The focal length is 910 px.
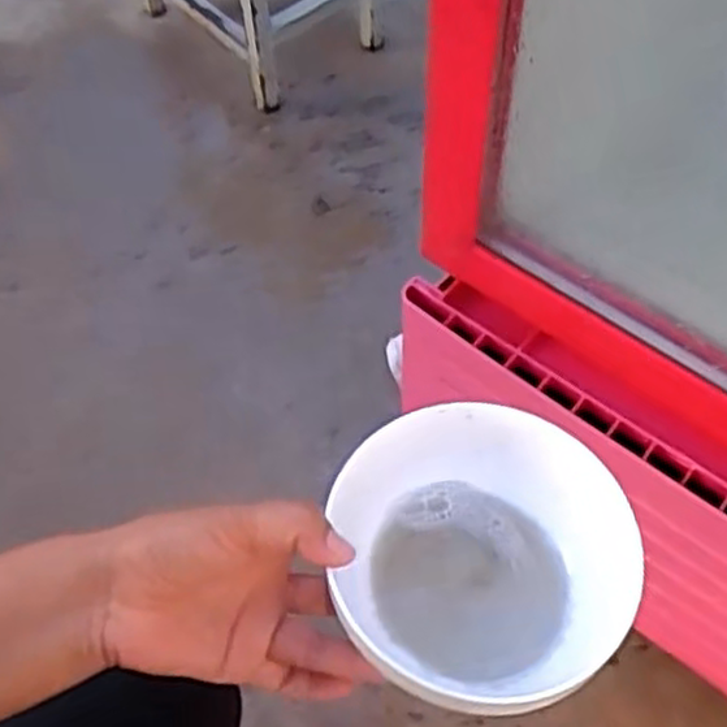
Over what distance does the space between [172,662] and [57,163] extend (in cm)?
90.9

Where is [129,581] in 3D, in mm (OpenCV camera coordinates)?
(-100, 93, 398)

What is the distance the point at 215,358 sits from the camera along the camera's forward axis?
1013 mm

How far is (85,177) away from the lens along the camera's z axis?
115.9 cm

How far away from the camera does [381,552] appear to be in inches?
18.45

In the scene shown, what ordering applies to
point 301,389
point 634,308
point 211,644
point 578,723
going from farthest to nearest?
point 301,389, point 578,723, point 634,308, point 211,644

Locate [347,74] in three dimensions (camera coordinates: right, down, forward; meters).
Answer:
(-0.022, -0.422, 1.305)

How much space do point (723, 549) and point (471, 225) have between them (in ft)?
0.882

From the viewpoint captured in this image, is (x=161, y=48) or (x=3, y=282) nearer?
(x=3, y=282)

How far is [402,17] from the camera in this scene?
50.00 inches

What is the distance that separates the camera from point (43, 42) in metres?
1.282

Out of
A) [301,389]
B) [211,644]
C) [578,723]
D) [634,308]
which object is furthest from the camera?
[301,389]

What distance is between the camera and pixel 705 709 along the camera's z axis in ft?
2.765

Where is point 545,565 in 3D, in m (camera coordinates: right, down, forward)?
(0.091, 0.100, 0.459)

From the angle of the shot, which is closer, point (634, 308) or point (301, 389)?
point (634, 308)

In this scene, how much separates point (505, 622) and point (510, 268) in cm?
24.9

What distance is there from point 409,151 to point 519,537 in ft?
2.593

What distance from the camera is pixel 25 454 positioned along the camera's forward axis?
96.3 centimetres

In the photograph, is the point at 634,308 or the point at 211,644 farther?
the point at 634,308

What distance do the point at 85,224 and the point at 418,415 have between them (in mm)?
775

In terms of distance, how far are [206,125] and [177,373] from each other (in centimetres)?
40.0

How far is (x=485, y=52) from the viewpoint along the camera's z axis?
489 mm

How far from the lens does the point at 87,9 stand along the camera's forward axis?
1301 mm
